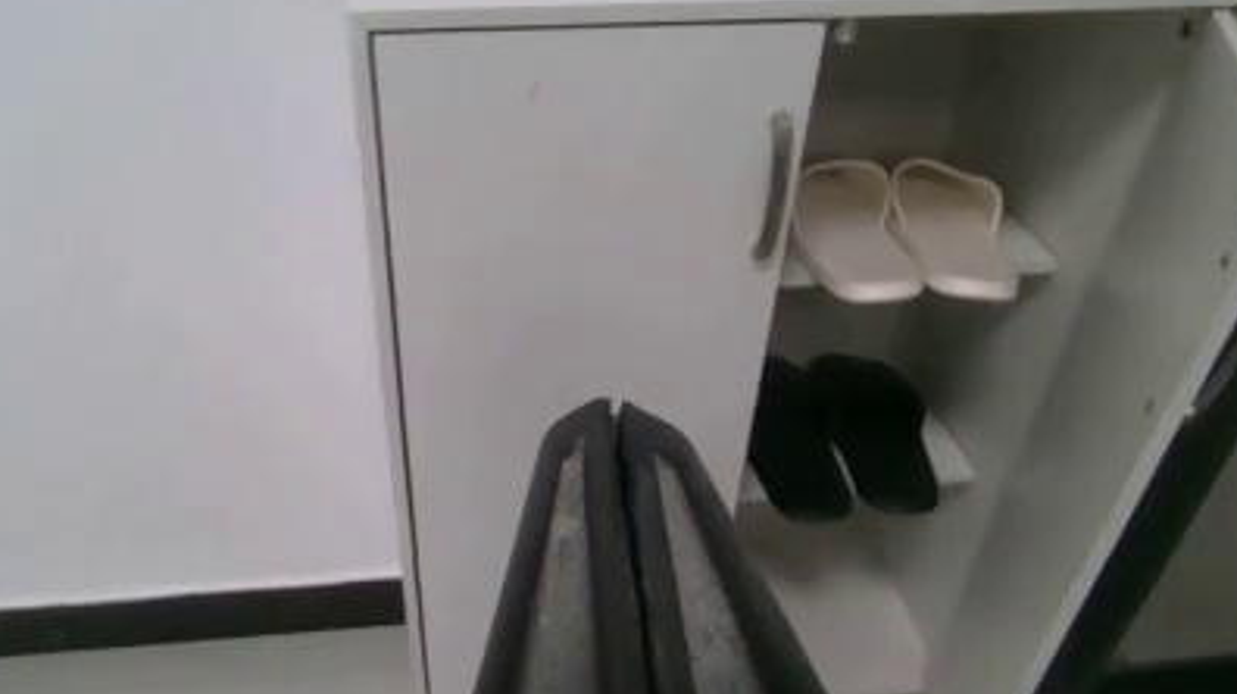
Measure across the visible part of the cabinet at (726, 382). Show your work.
True size ≈ 53.9 cm
Opposite edges: (385, 382), (1197, 382)
Apparent size = 1197 − 385 = 812 px
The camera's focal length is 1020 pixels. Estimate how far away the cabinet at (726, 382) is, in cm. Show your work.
Depth = focal length × true size ÷ apparent size = 1020 × 53.9 ÷ 812 = 67.7 cm
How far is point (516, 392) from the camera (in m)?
0.704
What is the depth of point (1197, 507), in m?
0.889
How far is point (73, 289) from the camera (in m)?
0.932
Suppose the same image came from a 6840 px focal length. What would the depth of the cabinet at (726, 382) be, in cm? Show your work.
Depth = focal length × true size ÷ apparent size = 6840 × 53.9 ÷ 812 = 454.0 cm
